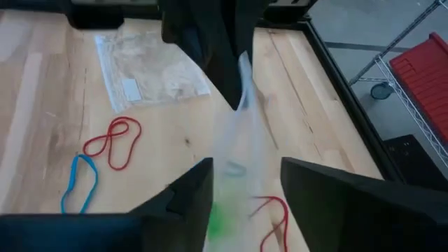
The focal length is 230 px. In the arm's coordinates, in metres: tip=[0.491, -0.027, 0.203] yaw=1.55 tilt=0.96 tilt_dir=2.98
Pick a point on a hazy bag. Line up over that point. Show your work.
Hazy bag: at (152, 75)
Spot straight below the gripper: (200, 232)
Offset right in the image: about -0.095 m
Offset up in the image: about 0.232 m
Image right, in the arm's axes = (cos(yaw), sin(yaw)) = (cos(1.55), sin(1.55)) = (0.021, 1.000)
Image up, in the arm's axes = (-sin(yaw), cos(yaw)) = (-1.000, 0.021)
Move = offset right * image right + offset up * image up = -0.095 * (0.021, 1.000) + 0.232 * (-1.000, 0.021) = (-0.234, -0.090) m
New position = tip + move = (0.491, -0.027) + (-0.234, -0.090) = (0.257, -0.117) m
Length of the move = sqrt((-0.234)^2 + (-0.090)^2) = 0.251 m
Lined up before the move (within 0.02 m)? 0.251 >= 0.02, so no
